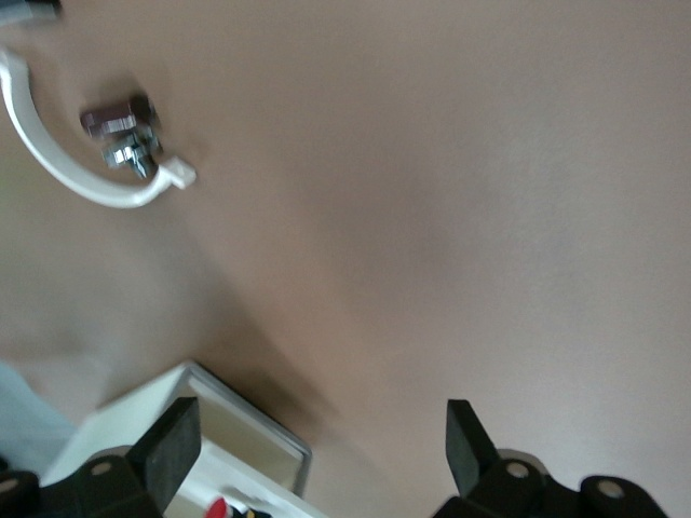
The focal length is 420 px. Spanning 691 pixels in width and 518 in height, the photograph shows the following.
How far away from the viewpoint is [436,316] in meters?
0.47

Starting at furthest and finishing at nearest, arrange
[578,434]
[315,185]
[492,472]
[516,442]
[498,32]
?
[516,442]
[578,434]
[315,185]
[498,32]
[492,472]

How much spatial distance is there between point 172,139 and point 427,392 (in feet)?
1.42

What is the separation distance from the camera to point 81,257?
53.0 centimetres

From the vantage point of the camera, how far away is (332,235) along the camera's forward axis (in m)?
0.43

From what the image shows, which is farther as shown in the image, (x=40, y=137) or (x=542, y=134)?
(x=40, y=137)

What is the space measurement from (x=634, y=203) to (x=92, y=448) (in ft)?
2.54

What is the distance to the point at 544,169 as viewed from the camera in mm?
346

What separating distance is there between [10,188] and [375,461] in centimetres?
65.1

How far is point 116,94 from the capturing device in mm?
381

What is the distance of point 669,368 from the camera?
452 mm

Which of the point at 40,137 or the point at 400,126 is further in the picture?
the point at 40,137

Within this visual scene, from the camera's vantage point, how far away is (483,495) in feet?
0.31

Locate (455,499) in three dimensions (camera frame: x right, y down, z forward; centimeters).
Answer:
(2.3, 5.0, 8.9)

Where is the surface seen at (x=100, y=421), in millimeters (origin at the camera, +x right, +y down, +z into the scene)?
(-428, 272, 715)

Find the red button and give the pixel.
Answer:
(218,507)

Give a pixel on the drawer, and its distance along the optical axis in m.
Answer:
(232, 423), 0.672 m

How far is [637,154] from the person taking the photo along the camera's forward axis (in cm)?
32.4

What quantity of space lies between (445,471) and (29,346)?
0.72m
